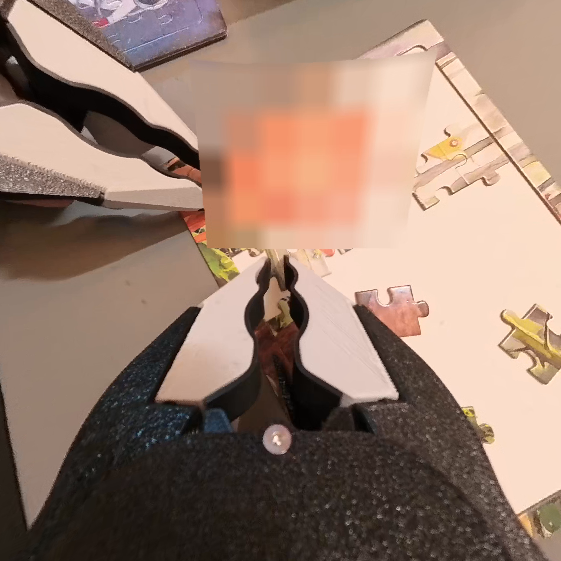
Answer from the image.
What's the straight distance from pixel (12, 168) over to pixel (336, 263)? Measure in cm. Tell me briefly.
Best guess: 15.4 cm.
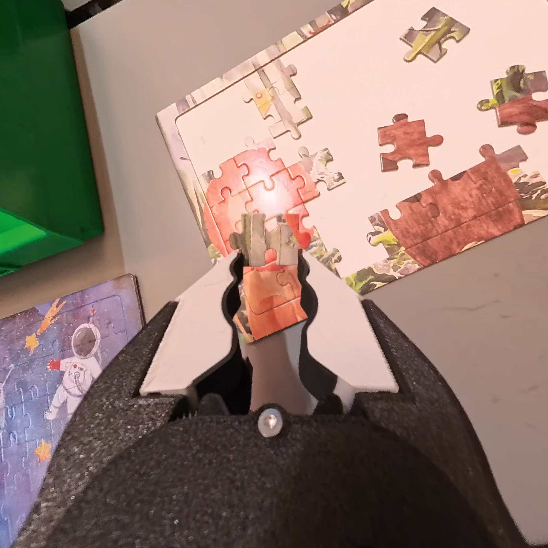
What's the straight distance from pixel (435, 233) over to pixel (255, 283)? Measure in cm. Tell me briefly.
Best guess: 12.8 cm.
